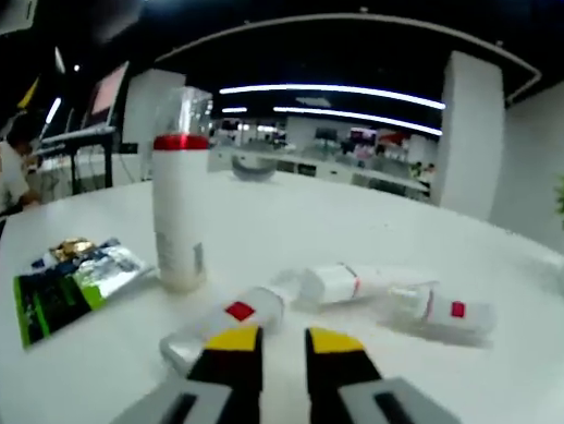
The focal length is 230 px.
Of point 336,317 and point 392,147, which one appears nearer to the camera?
point 336,317

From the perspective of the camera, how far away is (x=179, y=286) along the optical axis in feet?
0.57

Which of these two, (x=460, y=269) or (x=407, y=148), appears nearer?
(x=460, y=269)

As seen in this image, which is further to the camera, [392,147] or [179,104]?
[392,147]

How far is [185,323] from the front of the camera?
5.75 inches

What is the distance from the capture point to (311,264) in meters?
0.26

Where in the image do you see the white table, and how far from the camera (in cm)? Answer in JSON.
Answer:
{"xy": [297, 216], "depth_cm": 45.7}

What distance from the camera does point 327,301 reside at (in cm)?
16.6

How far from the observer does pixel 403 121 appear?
4.41 metres

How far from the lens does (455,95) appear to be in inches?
78.81

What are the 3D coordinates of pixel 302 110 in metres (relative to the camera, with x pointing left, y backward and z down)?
(-0.465, -5.014, -2.399)

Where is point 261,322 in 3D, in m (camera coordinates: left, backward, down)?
(0.013, -0.134, 0.070)

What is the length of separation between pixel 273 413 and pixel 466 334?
0.19 meters

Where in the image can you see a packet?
[74,281]

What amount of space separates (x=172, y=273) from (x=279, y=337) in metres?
0.10

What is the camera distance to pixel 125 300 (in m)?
0.15

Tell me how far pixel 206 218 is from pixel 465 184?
299.9cm

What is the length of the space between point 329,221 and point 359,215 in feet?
0.44

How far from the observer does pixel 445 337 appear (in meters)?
0.14
